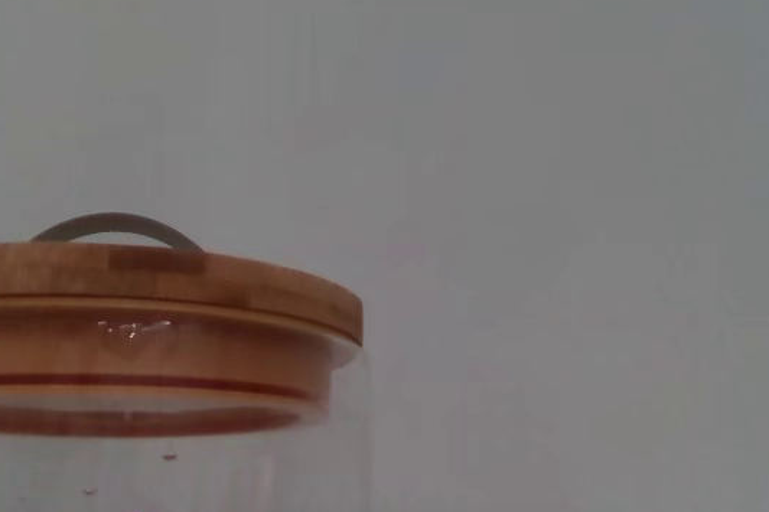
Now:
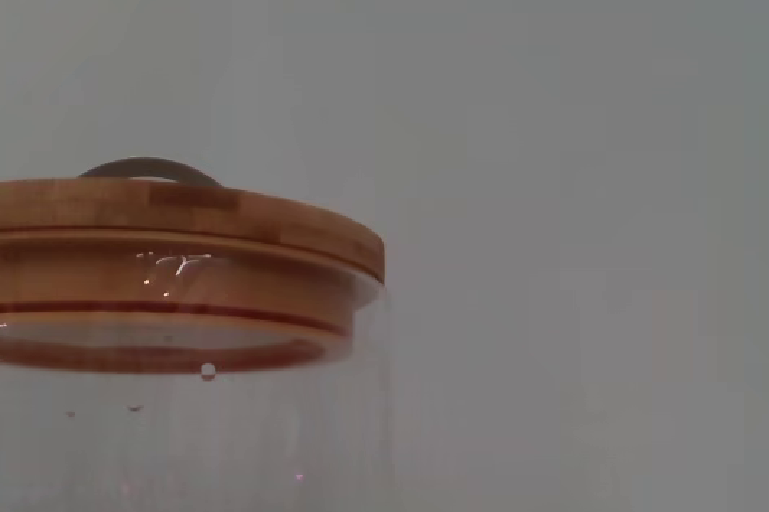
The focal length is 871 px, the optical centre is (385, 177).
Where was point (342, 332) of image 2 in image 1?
[317, 398]
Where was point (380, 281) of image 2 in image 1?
[357, 344]
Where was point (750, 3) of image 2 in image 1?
[736, 50]
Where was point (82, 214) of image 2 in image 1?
[38, 280]
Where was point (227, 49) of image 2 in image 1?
[205, 98]
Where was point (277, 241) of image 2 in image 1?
[247, 306]
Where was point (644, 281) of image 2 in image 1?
[633, 336]
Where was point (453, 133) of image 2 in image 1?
[436, 182]
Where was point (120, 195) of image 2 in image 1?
[79, 260]
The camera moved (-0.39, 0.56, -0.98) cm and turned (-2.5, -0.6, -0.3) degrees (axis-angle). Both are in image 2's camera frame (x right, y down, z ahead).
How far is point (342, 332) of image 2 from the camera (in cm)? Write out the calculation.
Match in image 1: (317, 398)
Lens distortion: small
Without the rotation = (317, 398) rotated by (2.5, 0.6, 0.3) degrees = (326, 357)
Parallax in y = 357 - 332 = 25 px
Pixels from centre = 357 - 177 = 180 px
Depth = (focal length * move down - pixels from centre * move ahead) / parallax = (871 * 0.56 - 180 * (-0.98)) / 25 = (487.76 - (-176.4)) / 25 = 664.16 / 25 = 26.6 cm
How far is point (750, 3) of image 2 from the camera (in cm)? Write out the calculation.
Match in image 1: (736, 50)
Lens distortion: small
Without the rotation = (736, 50) rotated by (2.5, 0.6, 0.3) degrees = (750, 12)
Parallax in y = 12 - 3 = 9 px, too small to triangulate
Estimated depth: about 38.3 cm
